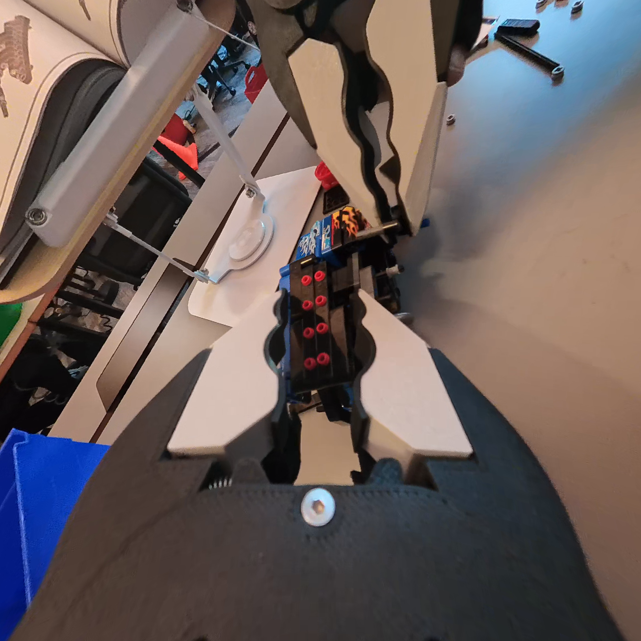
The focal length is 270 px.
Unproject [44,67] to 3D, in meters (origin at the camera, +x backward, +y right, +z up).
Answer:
(-0.161, -0.165, 0.151)

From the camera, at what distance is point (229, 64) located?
3464 millimetres

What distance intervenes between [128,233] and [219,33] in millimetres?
186

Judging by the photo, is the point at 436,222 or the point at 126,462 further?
the point at 436,222

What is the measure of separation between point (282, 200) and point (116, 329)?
40.3 cm

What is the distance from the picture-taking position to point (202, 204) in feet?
1.67

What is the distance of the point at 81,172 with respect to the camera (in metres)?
0.19

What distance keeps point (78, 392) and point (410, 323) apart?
598mm

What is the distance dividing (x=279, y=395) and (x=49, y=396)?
2.05m

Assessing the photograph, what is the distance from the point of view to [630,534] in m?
0.12

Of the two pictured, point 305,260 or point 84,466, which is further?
point 84,466

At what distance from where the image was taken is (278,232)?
1.091ft

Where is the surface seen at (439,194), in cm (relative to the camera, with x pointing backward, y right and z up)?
(-23.2, 10.2, 10.9)

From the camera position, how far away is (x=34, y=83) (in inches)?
6.30

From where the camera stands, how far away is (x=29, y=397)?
1.49 meters

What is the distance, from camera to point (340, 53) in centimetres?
12.0

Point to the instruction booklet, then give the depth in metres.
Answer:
(30, 83), 0.160 metres

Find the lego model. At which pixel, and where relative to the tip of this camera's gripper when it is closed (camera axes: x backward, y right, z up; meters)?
(315, 333), offset (0.018, -0.003, -0.022)

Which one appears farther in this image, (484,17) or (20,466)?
(484,17)
